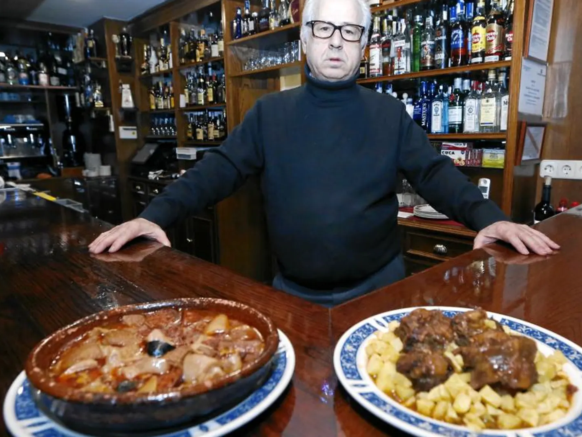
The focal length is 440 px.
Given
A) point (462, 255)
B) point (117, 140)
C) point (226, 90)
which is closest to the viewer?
point (462, 255)

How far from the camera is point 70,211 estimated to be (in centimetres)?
211

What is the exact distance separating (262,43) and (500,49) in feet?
6.62

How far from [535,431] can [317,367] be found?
290 millimetres

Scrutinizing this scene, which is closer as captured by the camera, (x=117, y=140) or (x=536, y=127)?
(x=536, y=127)

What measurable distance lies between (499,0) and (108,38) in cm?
408

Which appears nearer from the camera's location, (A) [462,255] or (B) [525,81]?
(A) [462,255]

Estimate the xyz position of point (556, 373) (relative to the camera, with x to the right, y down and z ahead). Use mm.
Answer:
(331, 194, 534)

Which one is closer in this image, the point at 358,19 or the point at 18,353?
the point at 18,353

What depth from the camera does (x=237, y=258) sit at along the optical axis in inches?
154

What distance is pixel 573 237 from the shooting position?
1286 millimetres

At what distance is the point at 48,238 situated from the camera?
156cm

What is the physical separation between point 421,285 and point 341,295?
24.8 inches

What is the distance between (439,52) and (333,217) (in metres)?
1.41

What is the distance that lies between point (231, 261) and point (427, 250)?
1.91m

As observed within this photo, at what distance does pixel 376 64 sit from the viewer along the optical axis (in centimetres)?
266

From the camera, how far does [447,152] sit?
2.47 metres

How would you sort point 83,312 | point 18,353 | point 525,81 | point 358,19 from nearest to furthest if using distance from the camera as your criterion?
point 18,353
point 83,312
point 358,19
point 525,81

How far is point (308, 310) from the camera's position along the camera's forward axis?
2.76 ft

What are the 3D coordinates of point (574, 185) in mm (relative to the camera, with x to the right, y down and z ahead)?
(1545, -180, 2322)

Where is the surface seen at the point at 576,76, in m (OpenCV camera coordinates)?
(1.50, -0.75, 2.24)

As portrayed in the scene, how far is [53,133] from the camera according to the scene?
5.71 meters

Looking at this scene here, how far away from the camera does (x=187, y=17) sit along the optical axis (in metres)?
4.15
